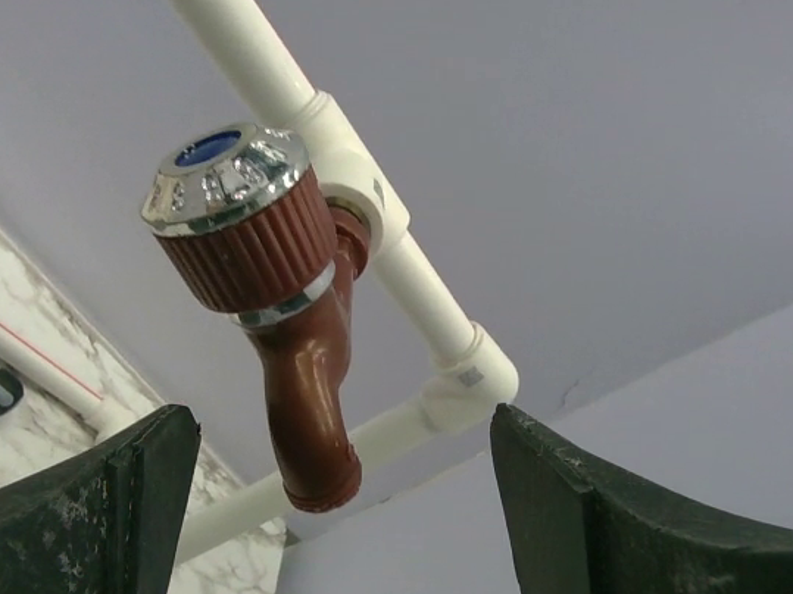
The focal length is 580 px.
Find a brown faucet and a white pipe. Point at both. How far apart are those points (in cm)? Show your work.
Brown faucet: pixel (272, 255), depth ≈ 11.8 cm
White pipe: pixel (227, 19), depth ≈ 18.8 cm
Offset in the image plane ≈ 9.2 cm
Depth offset = 18.8 − 11.8 = 7.0 cm
Total distance = √(offset in the image plane² + depth offset²) = √(9.2² + 7.0²) = 11.6 cm
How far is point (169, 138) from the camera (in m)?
0.553
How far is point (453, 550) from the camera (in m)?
0.626
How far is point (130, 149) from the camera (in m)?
0.558
